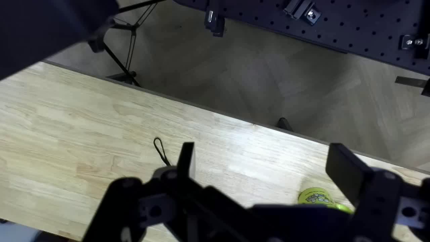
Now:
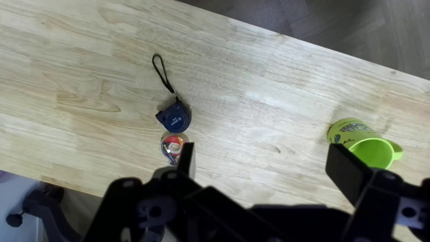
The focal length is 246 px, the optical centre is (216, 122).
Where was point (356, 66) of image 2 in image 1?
[315, 148]
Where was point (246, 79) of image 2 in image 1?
[228, 156]
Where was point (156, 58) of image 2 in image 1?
[156, 140]
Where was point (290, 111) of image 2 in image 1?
[265, 181]
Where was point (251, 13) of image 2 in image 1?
[243, 74]
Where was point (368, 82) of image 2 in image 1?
hidden
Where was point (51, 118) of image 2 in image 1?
[70, 184]
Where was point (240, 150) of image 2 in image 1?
hidden
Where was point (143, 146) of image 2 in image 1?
hidden
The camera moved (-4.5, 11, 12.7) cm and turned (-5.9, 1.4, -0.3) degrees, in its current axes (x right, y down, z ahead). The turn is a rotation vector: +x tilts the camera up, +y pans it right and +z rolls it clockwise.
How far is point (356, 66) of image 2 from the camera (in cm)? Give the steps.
Same point in image 1: (315, 148)
Lens distortion: small
Without the rotation = (315, 148) rotated by (5.9, -1.4, 0.3) degrees = (307, 123)
Disparity in y = 123 - 66 = 57 px
Pixels from centre = 123 - 122 = 1 px
Depth = (focal length × move down - pixels from centre × move ahead) / disparity = (246 × 11 - 1 × 12.7) / 57 = (2706 - 12.7) / 57 = 2693.3 / 57 = 47.3 cm
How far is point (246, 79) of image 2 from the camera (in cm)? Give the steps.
Same point in image 1: (228, 156)
Lens distortion: small
Without the rotation = (228, 156) rotated by (5.9, -1.4, 0.3) degrees = (222, 130)
Disparity in y = 130 - 79 = 51 px
Pixels from centre = 130 - 122 = 8 px
Depth = (focal length × move down - pixels from centre × move ahead) / disparity = (246 × 11 - 8 × 12.7) / 51 = (2706 - 101.6) / 51 = 2604.4 / 51 = 51.1 cm
